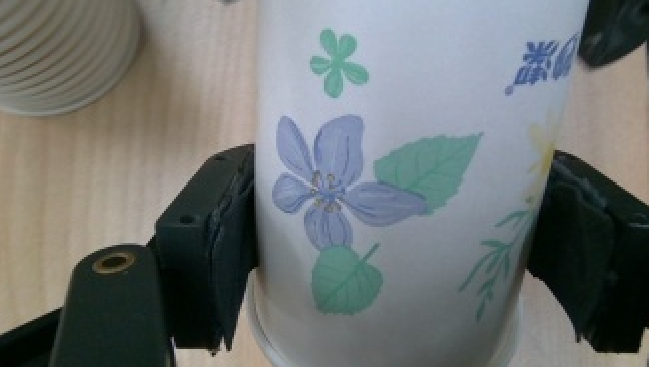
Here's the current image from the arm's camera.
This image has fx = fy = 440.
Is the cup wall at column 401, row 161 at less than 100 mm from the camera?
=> Yes.
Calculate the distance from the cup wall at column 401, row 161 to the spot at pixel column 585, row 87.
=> Going straight from the cup wall at column 401, row 161 to the spot at pixel column 585, row 87 covers 159 mm.
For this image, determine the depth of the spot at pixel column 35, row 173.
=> Looking through the camera, the spot at pixel column 35, row 173 is about 171 mm away.
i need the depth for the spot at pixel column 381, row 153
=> The camera is separated from the spot at pixel column 381, row 153 by 64 mm.
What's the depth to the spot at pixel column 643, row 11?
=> The spot at pixel column 643, row 11 sits 68 mm from the camera.
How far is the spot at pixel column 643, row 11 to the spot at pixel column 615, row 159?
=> Measured in 3D, the distance from the spot at pixel column 643, row 11 to the spot at pixel column 615, row 159 is 131 mm.
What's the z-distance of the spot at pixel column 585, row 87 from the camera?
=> The distance from the camera to the spot at pixel column 585, row 87 is 180 mm.
